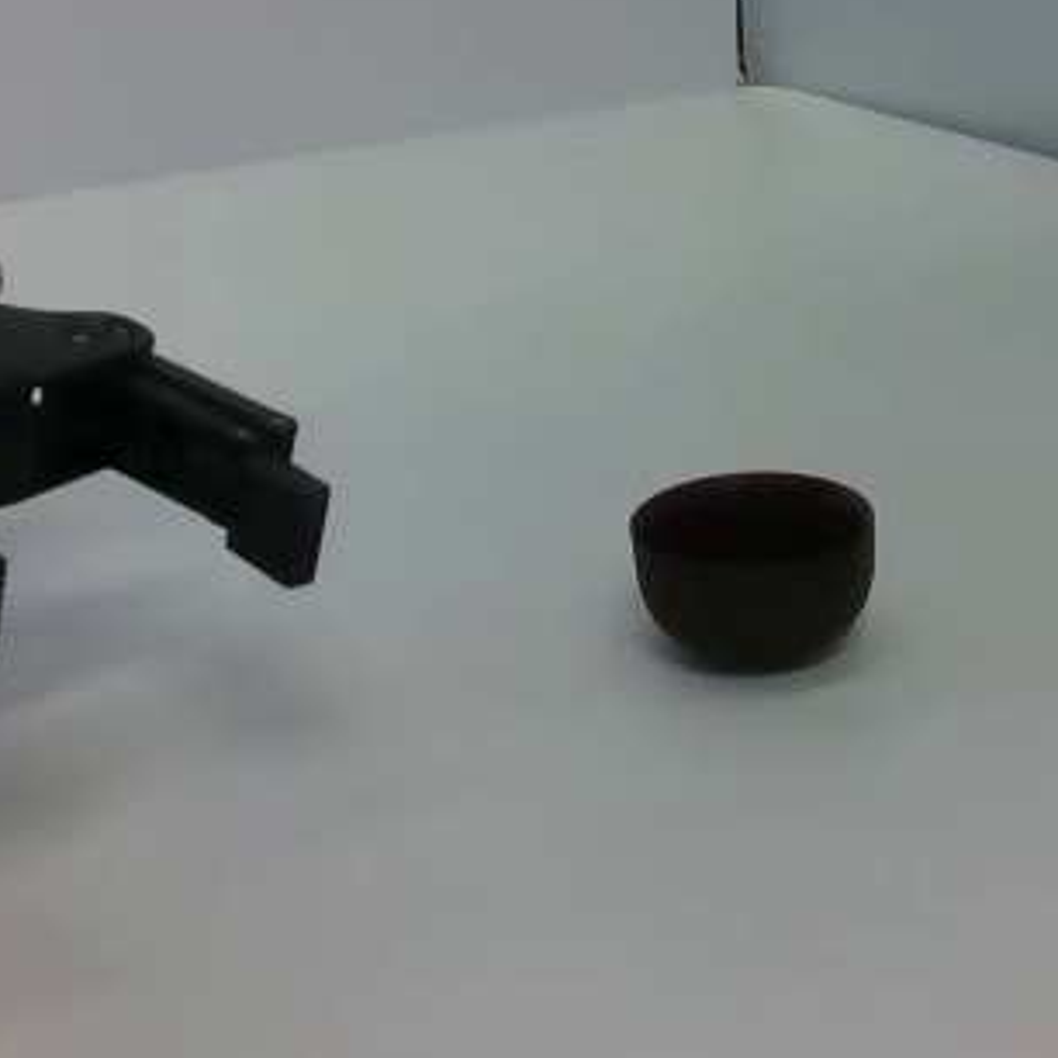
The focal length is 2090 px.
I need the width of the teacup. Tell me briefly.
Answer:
Around 48 millimetres, I'd say.
